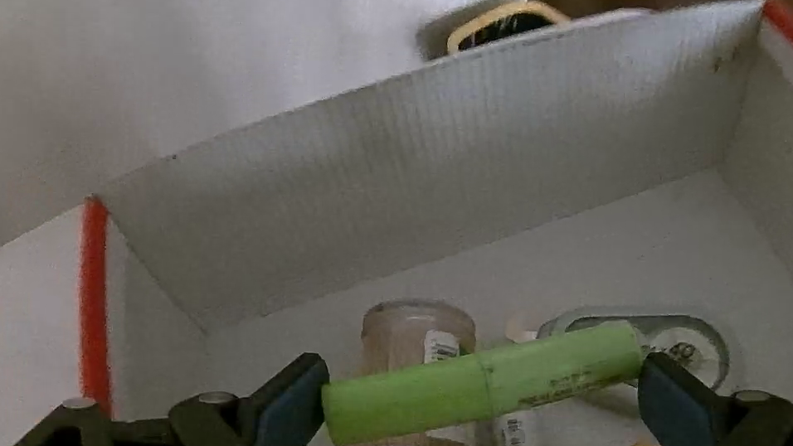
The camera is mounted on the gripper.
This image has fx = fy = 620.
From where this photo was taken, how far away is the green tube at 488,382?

Roughly 13.3 cm.

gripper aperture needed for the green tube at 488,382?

About 1.5 cm across.

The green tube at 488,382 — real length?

My estimate is 7.2 cm.

